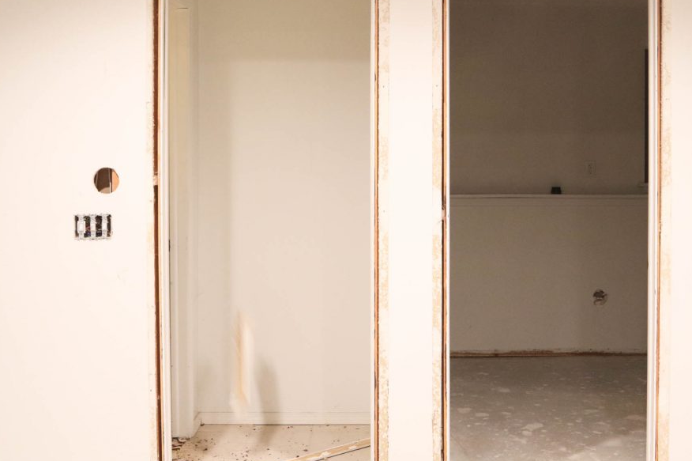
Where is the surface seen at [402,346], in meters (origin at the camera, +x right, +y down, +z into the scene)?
(0.22, 0.46, 2.51)

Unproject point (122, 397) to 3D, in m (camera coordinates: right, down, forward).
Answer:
(-0.88, 0.66, 2.56)

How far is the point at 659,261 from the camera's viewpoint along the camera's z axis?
2.51m

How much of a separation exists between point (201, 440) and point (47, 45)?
2.00m

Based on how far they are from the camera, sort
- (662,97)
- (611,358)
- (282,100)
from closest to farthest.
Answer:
1. (662,97)
2. (282,100)
3. (611,358)

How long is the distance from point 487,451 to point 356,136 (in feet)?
5.74

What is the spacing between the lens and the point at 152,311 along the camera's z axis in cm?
256

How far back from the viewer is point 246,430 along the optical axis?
11.4ft

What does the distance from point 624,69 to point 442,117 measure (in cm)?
348

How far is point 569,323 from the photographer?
5.14m

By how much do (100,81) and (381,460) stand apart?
1.84m

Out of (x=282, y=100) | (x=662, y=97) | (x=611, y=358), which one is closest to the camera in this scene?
(x=662, y=97)

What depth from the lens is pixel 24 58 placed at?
2.57 metres

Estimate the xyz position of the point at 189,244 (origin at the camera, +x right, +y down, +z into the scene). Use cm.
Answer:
(-82, 8, 340)

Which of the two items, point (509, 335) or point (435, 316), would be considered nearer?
point (435, 316)

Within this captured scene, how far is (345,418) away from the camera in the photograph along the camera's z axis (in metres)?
3.52

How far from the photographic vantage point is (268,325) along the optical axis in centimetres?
353

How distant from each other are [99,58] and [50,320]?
1045 millimetres

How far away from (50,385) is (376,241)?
1407mm

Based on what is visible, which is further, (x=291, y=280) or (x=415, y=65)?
(x=291, y=280)

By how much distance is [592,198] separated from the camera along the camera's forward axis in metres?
5.15

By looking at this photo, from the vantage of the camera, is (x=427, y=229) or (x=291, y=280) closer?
(x=427, y=229)

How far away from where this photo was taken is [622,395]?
4.03 m
